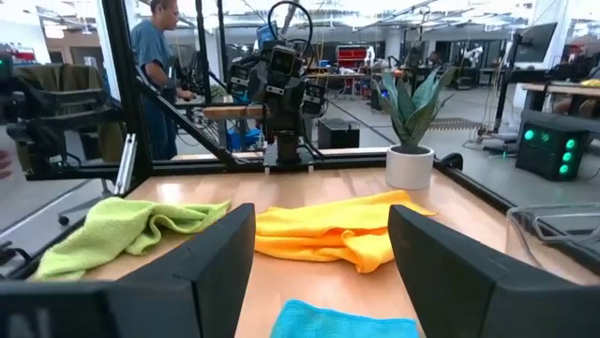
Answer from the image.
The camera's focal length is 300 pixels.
Cam view up-or-down from the gripper's centerline for the orange microfiber towel at pixel x=330, y=231: Down
the green towel at pixel x=122, y=229 fingertip range: 41.5 cm
move to the blue cloth at pixel x=307, y=322 in tool frame: Left: 0.3 cm, down: 19.4 cm, forward: 13.3 cm
the orange microfiber towel at pixel x=330, y=231 horizontal offset from tool tip: Right: 3.2 cm
